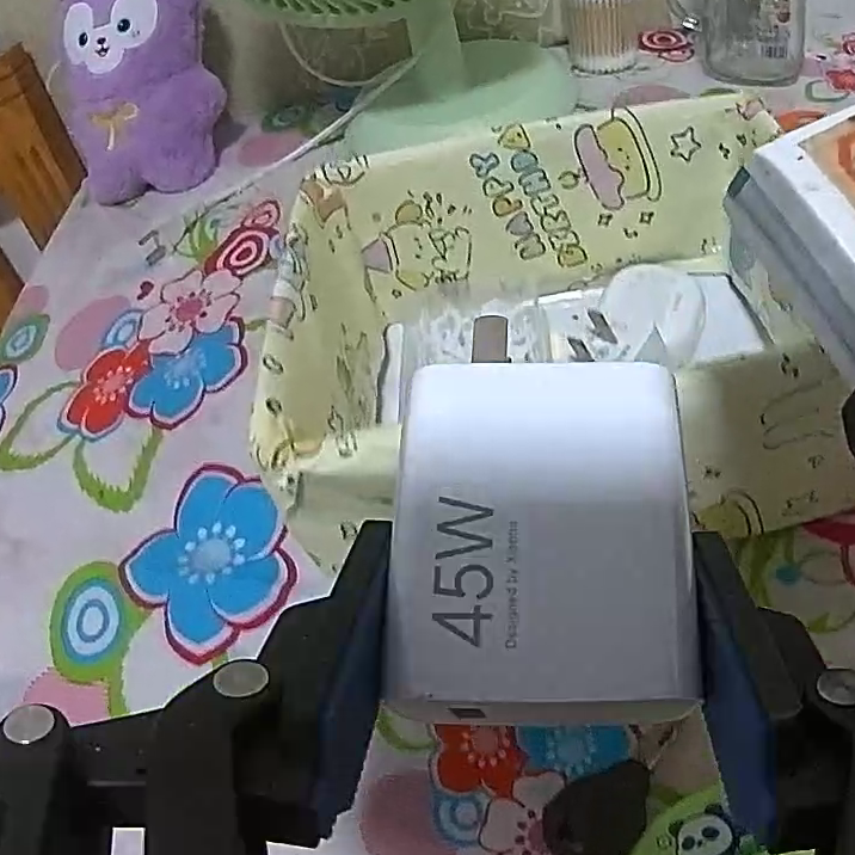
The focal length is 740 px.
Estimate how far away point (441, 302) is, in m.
0.339
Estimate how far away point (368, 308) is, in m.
0.319
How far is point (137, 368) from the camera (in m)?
0.373
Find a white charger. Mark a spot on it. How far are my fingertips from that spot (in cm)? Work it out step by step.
Where the fingertips would meet: at (534, 544), depth ≈ 13.1 cm
White charger: at (543, 533), depth ≈ 10.4 cm
Ahead = object depth - fingertip depth = 10.4 - 13.1 = -2.7 cm
Right of the fingertips ≈ 0.1 cm
Down from the fingertips ≈ -0.9 cm
Straight-line distance = √(ahead² + right² + down²) = √((-2.7)² + 0.1² + (-0.9)²) = 2.8 cm
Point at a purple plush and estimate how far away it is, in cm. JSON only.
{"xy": [146, 102], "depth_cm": 46.4}
